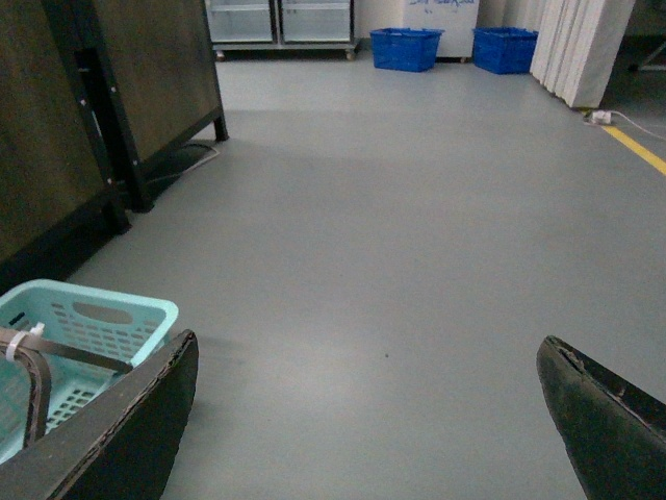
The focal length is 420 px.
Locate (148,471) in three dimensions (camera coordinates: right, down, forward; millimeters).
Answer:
(-35, 41, 78)

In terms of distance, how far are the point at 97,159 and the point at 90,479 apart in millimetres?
1201

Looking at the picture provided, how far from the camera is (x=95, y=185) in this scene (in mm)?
1065

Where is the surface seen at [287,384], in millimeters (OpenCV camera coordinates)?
(-81, 232, 740)

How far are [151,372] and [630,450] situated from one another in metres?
0.089

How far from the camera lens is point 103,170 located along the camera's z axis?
1.101 metres

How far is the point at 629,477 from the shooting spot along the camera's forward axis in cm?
7.3

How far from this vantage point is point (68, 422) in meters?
0.067

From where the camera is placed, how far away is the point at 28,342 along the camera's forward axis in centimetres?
49.7

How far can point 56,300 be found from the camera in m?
0.687

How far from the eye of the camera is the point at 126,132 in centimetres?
118.0

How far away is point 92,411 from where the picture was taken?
0.232 feet

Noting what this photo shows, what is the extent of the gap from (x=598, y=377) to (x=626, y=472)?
0.054ft

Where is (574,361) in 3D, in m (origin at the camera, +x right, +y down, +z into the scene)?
(0.051, 0.023, 0.087)

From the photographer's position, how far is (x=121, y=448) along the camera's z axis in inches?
2.72
